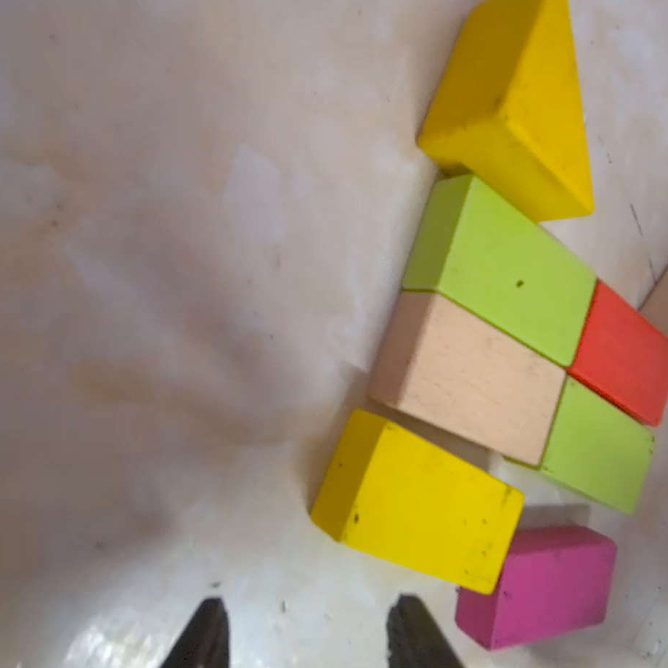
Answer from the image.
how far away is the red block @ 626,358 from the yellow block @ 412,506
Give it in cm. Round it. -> 10
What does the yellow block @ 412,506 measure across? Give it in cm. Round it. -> 3
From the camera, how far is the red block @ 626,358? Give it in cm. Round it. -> 16
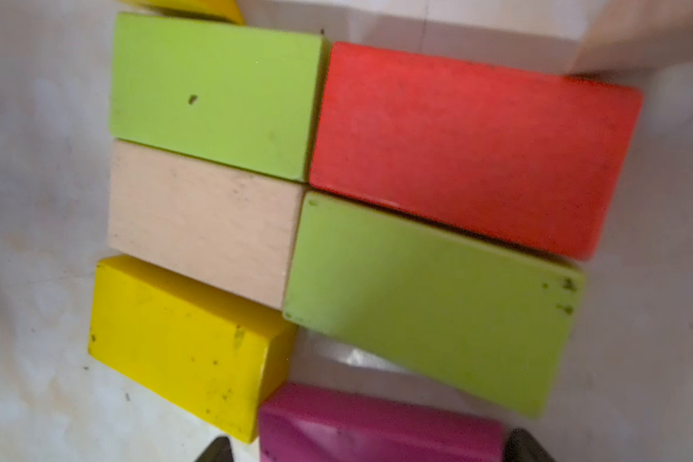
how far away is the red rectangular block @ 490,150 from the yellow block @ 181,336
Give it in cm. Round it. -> 9
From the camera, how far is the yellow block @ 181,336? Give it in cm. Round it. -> 11
